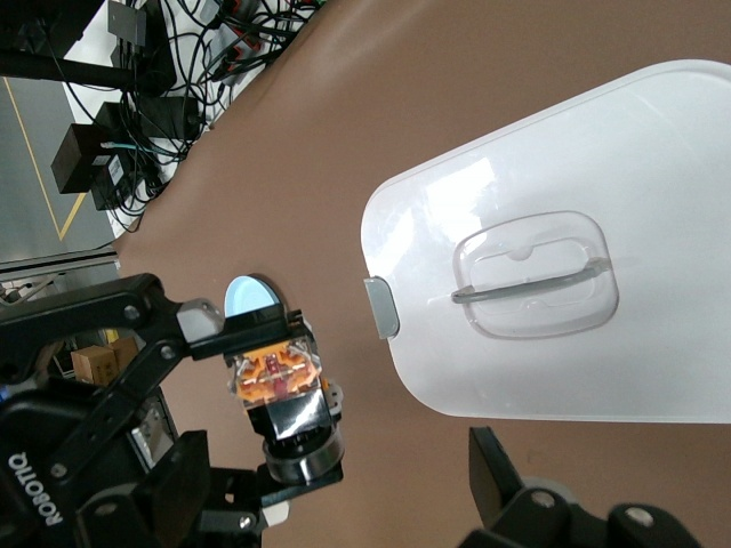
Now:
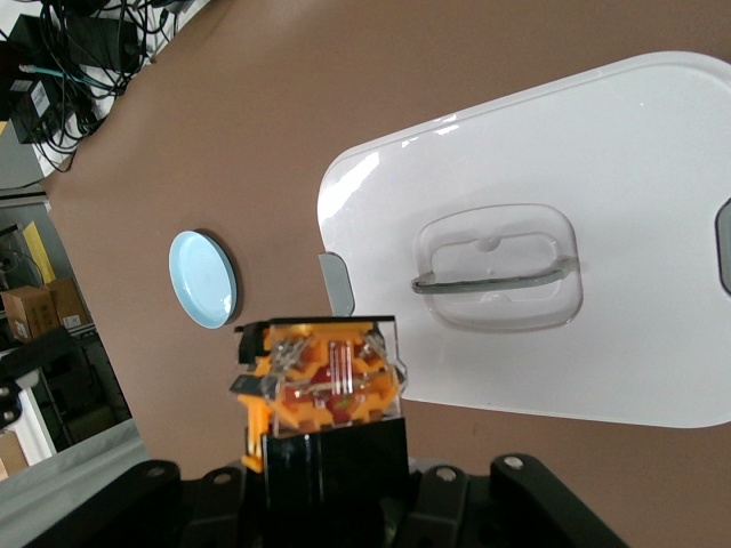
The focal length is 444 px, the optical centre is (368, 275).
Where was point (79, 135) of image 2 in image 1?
[147, 198]
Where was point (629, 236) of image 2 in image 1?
[657, 232]
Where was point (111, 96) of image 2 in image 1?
[175, 162]
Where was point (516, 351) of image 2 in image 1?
[559, 355]
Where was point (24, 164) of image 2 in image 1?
[99, 229]
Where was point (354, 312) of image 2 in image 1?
[399, 330]
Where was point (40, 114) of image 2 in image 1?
[115, 183]
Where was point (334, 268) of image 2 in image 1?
[378, 291]
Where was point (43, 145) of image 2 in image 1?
[116, 210]
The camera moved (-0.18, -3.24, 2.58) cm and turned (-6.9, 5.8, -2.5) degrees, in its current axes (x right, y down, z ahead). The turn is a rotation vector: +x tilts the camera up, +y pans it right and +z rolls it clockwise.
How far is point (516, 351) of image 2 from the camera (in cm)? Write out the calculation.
In image 1: (559, 355)
Lens distortion: small
Without the rotation = (559, 355) rotated by (6.9, -5.8, 2.5) degrees = (503, 306)
Shift in y = 306 - 351 = -45 px
Pixels from centre = 306 - 275 = 31 px
Depth = (focal length × move down - pixels from centre × move ahead) / shift = (444 × (-3.24) - 31 × 2.58) / (-45) = (-1438.56 - 79.98) / (-45) = -1518.54 / (-45) = 33.7 cm
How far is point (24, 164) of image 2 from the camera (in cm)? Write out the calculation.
In image 1: (99, 229)
Lens distortion: small
Without the rotation = (99, 229) rotated by (6.9, -5.8, 2.5) degrees = (30, 155)
Shift in y = 155 - 164 = -9 px, too small to triangulate
Estimated depth ≈ 120.2 cm
